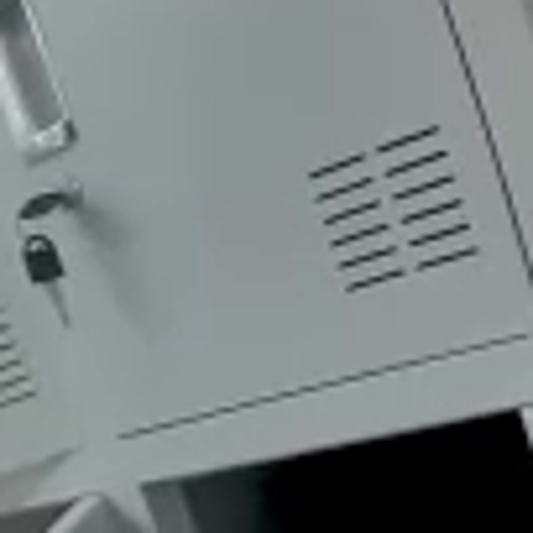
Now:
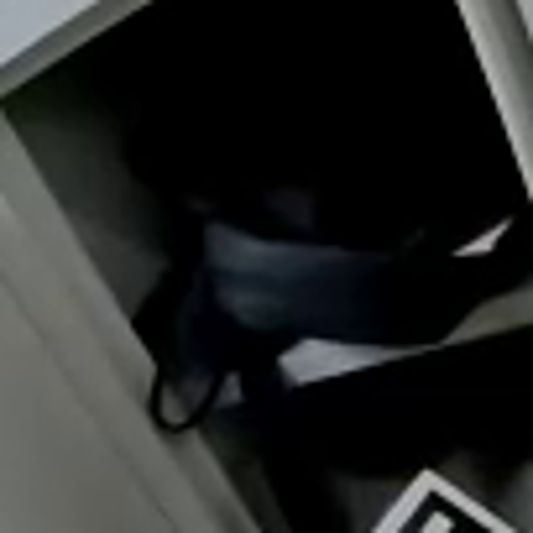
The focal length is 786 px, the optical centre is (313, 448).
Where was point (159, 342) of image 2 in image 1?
out of view
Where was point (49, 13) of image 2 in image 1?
[237, 451]
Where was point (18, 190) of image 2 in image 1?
out of view
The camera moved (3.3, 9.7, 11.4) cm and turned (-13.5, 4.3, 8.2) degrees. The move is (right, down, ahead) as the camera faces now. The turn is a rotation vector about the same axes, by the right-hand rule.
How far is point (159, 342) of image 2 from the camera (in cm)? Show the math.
Match in image 1: out of view, so can't triangulate
Estimated depth ≈ 45.2 cm
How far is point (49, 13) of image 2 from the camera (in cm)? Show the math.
Match in image 1: (237, 451)
Lens distortion: too large to triangulate
Estimated depth ≈ 30.8 cm
